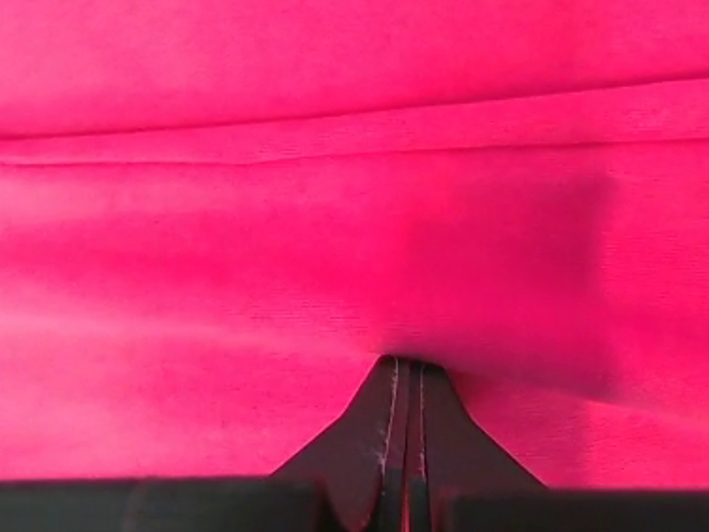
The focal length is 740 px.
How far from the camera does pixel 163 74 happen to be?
152mm

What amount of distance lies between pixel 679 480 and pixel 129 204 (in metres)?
0.124

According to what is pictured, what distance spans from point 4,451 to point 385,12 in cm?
14.4

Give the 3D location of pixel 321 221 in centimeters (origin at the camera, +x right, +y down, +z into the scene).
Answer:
(-0.6, -0.8, 14.4)

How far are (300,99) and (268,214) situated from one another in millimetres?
23

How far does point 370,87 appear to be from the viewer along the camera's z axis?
0.139m

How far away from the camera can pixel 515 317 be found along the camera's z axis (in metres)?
0.134

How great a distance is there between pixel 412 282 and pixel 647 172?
4.7 cm

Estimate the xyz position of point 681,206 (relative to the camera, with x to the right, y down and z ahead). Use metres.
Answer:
(0.056, -0.010, 0.123)

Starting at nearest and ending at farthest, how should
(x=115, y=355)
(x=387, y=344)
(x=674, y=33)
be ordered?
(x=674, y=33) < (x=387, y=344) < (x=115, y=355)

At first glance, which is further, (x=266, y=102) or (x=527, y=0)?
(x=266, y=102)

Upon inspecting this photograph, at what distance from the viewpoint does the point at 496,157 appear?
133mm

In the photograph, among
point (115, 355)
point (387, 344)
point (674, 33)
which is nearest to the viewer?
point (674, 33)

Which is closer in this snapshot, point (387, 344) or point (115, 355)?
point (387, 344)

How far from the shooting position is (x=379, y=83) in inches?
5.46

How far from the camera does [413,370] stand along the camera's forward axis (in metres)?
0.135

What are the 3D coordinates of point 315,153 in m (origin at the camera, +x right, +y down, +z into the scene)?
(-0.007, -0.022, 0.145)

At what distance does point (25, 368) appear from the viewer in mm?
183

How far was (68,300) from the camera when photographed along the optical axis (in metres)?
0.166

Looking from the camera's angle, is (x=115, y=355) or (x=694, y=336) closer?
(x=694, y=336)

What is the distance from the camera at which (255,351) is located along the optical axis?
15.7cm

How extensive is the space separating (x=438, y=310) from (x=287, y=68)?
54mm
